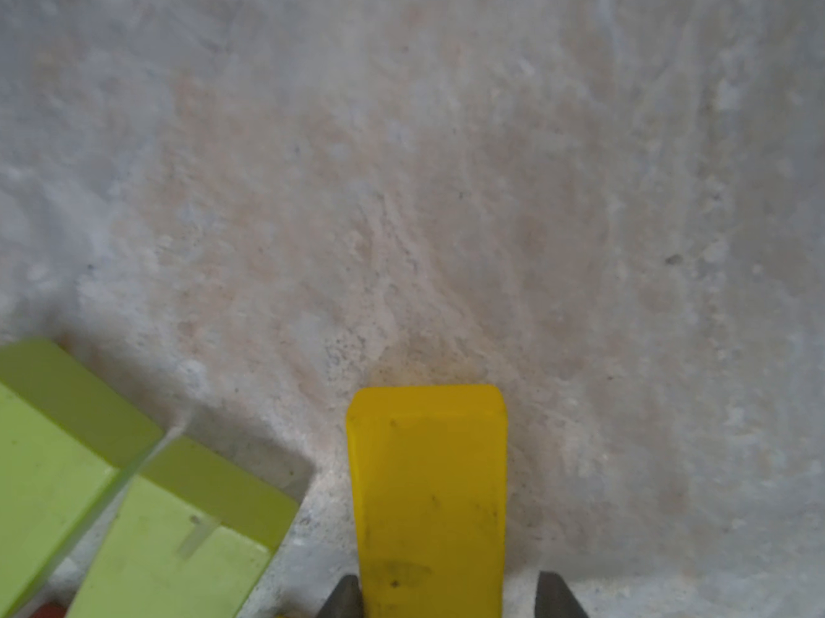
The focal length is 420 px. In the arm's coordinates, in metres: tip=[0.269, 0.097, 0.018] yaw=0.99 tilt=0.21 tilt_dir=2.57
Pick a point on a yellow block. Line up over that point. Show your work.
Yellow block: at (428, 507)
Going straight down, the gripper lands at: (455, 585)
Offset right in the image ≈ -0.005 m
Offset up in the image ≈ 0.027 m
Image right, in the arm's axes = (cos(yaw), sin(yaw)) = (cos(0.99), sin(0.99)) = (0.549, 0.836)
Image up, in the arm's axes = (-sin(yaw), cos(yaw)) = (-0.836, 0.549)
Move = offset right × image right + offset up × image up = -0.005 × (0.549, 0.836) + 0.027 × (-0.836, 0.549) = (-0.025, 0.011) m
Target = tip + move = (0.269, 0.097) + (-0.025, 0.011) = (0.244, 0.108) m
Length of the move = √((-0.025)² + 0.011²) = 0.027 m
Lined up to begin with (within 0.02 m)? 0.027 ≥ 0.02, so no
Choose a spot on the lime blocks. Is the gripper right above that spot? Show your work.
Lime blocks: at (2, 494)
Going straight down, the gripper lands at: (455, 585)
Offset right in the image ≈ -0.086 m
Offset up in the image ≈ 0.029 m
Image right, in the arm's axes = (cos(yaw), sin(yaw)) = (cos(0.99), sin(0.99)) = (0.549, 0.836)
Image up, in the arm's axes = (-sin(yaw), cos(yaw)) = (-0.836, 0.549)
Move = offset right × image right + offset up × image up = -0.086 × (0.549, 0.836) + 0.029 × (-0.836, 0.549) = (-0.071, -0.056) m
Target = tip + move = (0.269, 0.097) + (-0.071, -0.056) = (0.198, 0.041) m
Length of the move = √((-0.071)² + (-0.056)²) = 0.090 m
Lined up (within 0.02 m)? 0.090 ≥ 0.02, so no
